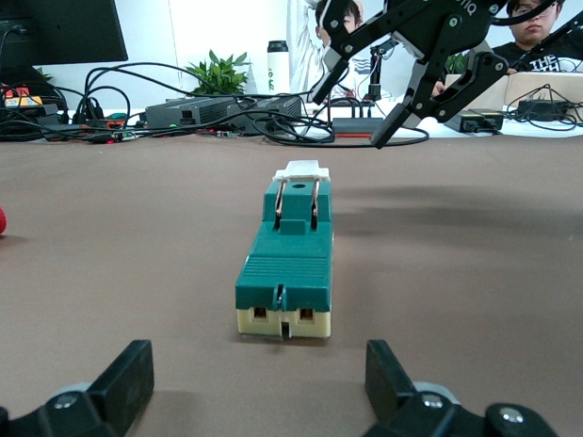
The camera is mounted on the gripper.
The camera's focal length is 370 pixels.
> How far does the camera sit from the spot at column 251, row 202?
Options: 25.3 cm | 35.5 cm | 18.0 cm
35.5 cm
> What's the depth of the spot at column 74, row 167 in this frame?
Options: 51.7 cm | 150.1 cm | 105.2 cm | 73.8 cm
51.7 cm
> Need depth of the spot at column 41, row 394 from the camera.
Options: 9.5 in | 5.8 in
5.8 in
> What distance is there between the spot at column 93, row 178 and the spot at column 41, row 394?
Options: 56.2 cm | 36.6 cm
36.6 cm
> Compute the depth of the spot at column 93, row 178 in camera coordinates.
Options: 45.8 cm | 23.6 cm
45.8 cm
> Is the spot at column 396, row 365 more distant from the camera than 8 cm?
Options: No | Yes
Yes
